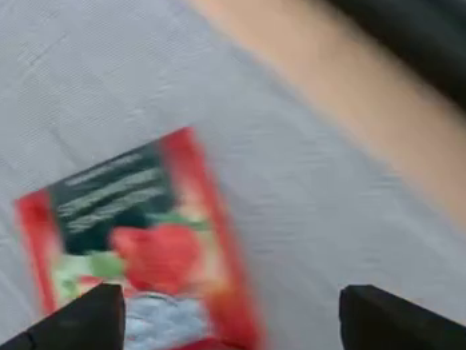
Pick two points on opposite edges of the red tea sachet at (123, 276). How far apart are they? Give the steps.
Actual span ≈ 6.3 cm
Opposite edges: (41, 307), (231, 236)
Apparent span = √((231 - 41)² + (307 - 236)²) = 203 px
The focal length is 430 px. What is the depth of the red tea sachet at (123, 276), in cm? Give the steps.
Distance = focal length · actual span / apparent span = 430 · 6.3 / 203 = 13.3 cm
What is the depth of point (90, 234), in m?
0.139
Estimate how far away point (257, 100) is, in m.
0.146
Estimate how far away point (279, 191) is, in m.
0.136
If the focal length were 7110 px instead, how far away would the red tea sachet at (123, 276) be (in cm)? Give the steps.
Distance = focal length · actual span / apparent span = 7110 · 6.3 / 203 = 220.7 cm
